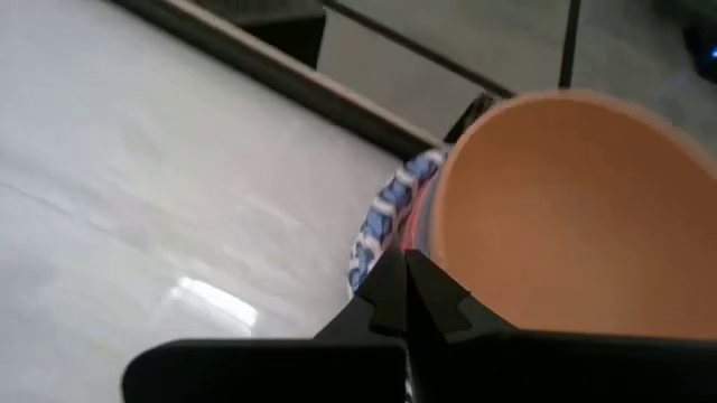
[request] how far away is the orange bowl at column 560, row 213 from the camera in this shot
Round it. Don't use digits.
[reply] twenty centimetres
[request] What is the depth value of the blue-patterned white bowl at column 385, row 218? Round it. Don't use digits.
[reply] twenty centimetres
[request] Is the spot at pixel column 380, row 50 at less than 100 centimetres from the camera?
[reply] nope
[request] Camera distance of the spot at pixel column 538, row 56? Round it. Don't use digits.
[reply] two hundred nine centimetres
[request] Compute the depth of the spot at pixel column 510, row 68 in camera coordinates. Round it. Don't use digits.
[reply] one hundred ninety-five centimetres
